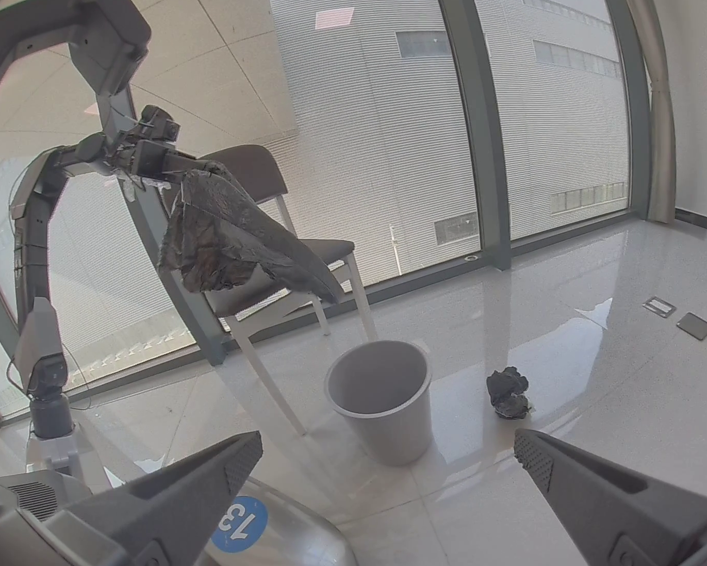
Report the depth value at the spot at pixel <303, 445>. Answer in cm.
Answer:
Approximately 66.8cm.
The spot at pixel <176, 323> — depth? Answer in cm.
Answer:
Approximately 123.9cm.
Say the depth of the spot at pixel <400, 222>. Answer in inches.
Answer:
Approximately 48.6in.
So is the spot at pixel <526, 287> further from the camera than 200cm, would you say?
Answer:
No.
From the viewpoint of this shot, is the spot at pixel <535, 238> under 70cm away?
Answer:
No.
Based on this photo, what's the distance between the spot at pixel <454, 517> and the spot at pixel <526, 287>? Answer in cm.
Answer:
Approximately 95.1cm.
